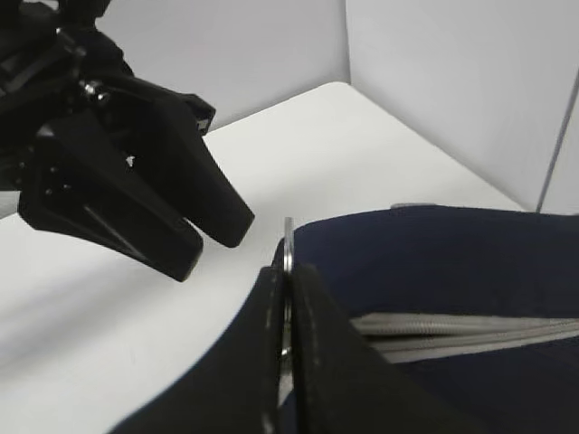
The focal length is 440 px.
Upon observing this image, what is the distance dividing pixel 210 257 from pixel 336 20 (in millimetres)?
421

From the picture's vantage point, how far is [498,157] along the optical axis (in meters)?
0.495

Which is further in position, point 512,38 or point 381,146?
point 381,146

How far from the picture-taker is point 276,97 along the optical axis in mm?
733

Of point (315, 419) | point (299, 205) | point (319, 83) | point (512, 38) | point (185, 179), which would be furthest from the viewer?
point (319, 83)

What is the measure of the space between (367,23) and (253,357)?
2.098 feet

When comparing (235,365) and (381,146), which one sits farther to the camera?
(381,146)

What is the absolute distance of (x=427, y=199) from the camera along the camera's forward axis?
1.719ft

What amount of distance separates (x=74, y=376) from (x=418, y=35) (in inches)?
20.97

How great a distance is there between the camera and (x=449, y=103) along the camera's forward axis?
0.537 meters

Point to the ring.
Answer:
(288, 246)

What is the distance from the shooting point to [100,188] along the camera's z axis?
0.186 m

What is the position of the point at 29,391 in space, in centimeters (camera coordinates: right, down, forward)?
(-25.8, 18.7, 43.9)

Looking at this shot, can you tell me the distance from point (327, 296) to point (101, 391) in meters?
0.408

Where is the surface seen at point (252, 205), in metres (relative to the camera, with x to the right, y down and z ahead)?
(-0.050, 0.006, 0.575)

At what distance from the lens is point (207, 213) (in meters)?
0.222

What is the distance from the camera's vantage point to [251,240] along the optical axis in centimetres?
52.9

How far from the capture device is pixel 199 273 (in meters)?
0.507
